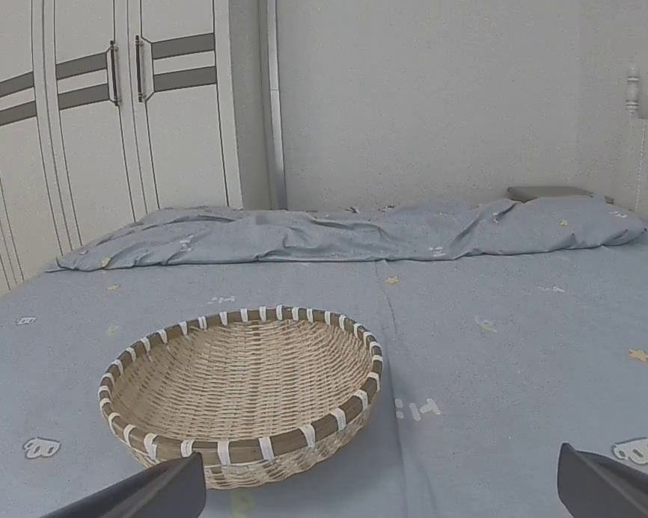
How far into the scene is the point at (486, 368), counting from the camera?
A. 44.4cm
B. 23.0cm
A
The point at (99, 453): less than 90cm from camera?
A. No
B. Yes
B
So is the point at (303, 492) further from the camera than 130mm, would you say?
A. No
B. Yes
B
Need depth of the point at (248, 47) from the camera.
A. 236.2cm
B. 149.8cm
B
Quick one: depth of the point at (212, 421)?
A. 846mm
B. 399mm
B
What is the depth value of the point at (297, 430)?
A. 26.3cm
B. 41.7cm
A
